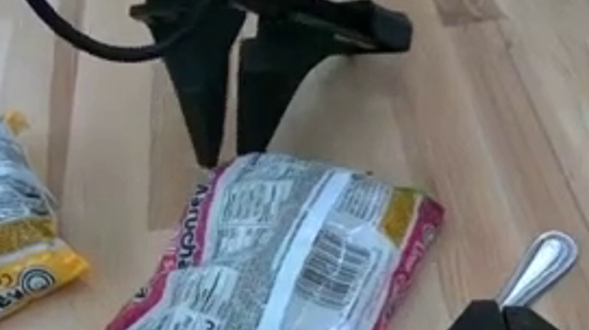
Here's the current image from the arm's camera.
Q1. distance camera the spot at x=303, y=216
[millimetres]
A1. Roughly 300 millimetres from the viewpoint.

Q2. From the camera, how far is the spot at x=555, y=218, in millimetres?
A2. Roughly 329 millimetres.

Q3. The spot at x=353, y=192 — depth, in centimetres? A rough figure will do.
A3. The camera is 31 centimetres from the spot at x=353, y=192.

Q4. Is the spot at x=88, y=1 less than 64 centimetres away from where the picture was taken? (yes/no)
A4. Yes.

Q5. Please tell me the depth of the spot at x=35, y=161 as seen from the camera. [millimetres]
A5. The camera is 415 millimetres from the spot at x=35, y=161.

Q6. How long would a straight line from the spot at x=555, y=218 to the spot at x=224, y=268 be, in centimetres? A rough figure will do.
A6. approx 16 centimetres

